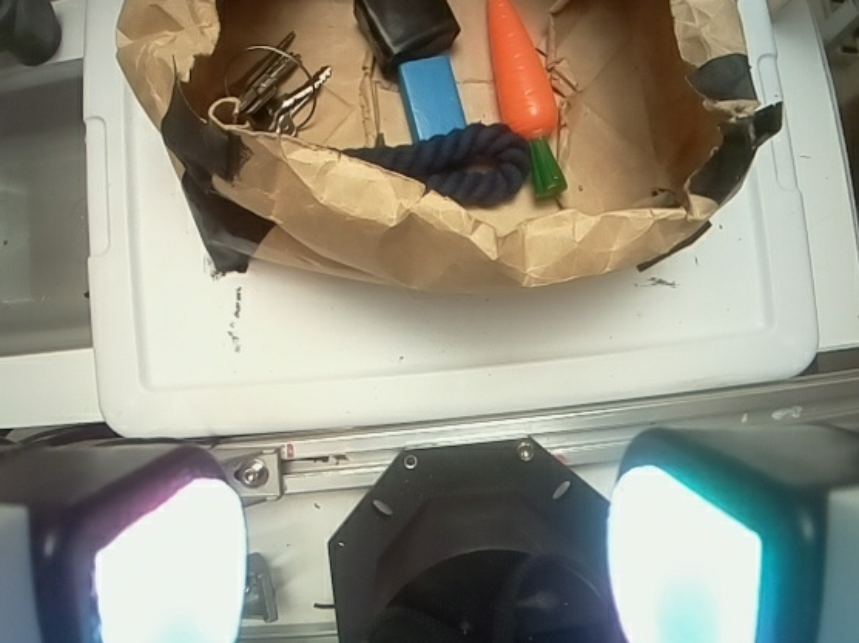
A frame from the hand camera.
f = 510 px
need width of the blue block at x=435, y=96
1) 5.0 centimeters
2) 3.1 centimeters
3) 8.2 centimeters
2) 3.1 centimeters

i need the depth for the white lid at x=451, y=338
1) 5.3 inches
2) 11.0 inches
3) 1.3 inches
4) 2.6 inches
2) 11.0 inches

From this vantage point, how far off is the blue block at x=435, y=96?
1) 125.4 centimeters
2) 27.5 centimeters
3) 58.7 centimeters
2) 27.5 centimeters

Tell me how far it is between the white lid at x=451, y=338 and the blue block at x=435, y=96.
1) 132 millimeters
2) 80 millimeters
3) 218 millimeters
1) 132 millimeters

